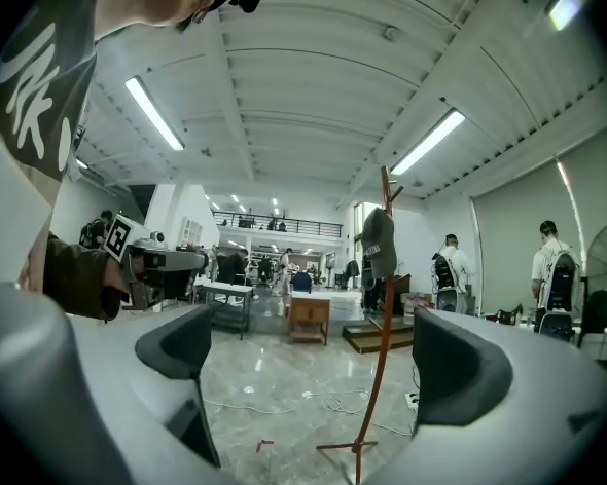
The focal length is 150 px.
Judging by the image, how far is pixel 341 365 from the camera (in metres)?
1.677

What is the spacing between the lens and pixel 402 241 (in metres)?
3.890

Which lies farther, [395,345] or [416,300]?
[416,300]

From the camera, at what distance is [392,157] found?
2006 mm

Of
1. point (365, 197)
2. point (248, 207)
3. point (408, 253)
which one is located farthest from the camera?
point (248, 207)

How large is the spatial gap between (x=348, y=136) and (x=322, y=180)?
118.5 centimetres

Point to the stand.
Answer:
(381, 372)

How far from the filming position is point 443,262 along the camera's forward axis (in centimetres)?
167.8

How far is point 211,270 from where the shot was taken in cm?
327.9

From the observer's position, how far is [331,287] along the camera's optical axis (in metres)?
6.854

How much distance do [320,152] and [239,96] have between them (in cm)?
136.2

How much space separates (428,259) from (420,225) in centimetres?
86.8

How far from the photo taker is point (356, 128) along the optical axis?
64.02 inches

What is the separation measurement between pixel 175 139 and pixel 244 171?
1.427 m

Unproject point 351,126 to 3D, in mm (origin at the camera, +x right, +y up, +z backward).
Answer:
(598, 1437, -1604)

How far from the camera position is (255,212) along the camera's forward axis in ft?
20.346

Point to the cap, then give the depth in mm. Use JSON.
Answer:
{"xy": [378, 241], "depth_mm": 581}

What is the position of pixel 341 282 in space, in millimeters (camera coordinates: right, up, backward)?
(1667, -1773, -6735)

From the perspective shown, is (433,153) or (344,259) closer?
(433,153)
